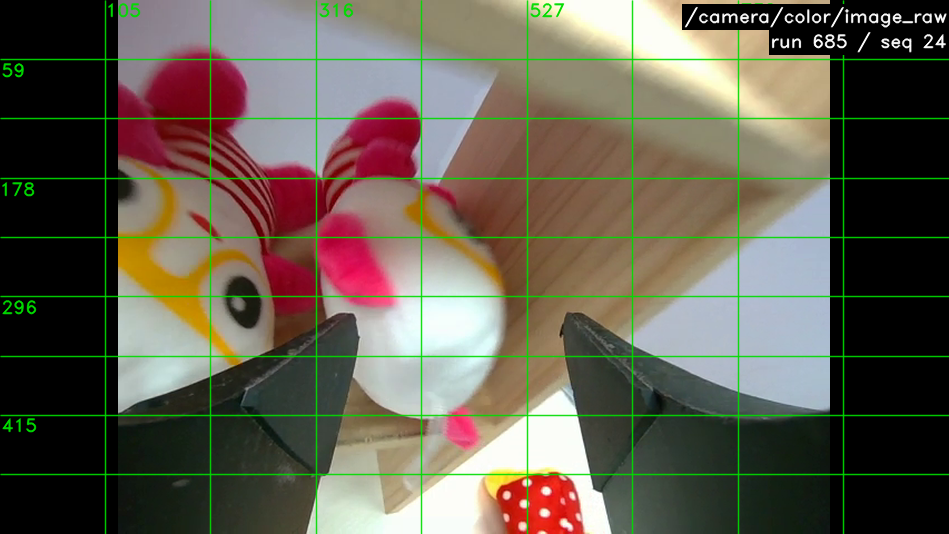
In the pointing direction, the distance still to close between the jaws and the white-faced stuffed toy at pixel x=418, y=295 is 1.5 centimetres.
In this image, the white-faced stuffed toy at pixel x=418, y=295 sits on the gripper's left.
